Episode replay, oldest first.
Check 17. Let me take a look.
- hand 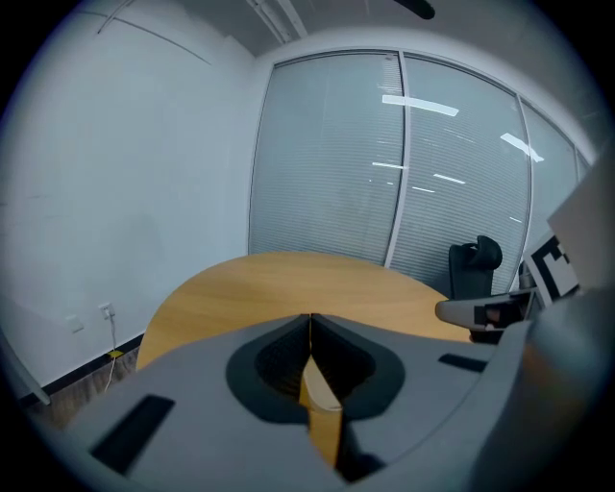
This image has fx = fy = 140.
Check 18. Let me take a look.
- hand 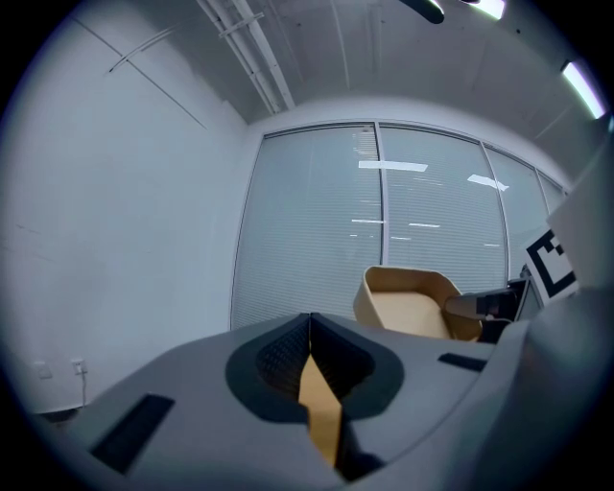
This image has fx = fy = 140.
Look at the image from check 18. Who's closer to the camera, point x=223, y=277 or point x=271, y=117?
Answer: point x=223, y=277
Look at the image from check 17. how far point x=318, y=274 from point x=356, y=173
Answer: 0.622 m
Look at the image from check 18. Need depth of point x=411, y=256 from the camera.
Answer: 0.753 m
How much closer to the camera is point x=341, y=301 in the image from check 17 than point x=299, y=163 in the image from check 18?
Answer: 0.628 m
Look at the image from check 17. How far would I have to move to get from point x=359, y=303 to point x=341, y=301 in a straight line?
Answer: 0.053 m
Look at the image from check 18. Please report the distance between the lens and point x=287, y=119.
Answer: 1.106 m
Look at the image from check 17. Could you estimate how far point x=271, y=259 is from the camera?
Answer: 0.618 m
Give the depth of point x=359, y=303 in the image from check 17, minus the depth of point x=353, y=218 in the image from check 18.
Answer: -0.484 m
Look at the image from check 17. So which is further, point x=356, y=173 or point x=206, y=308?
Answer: point x=356, y=173
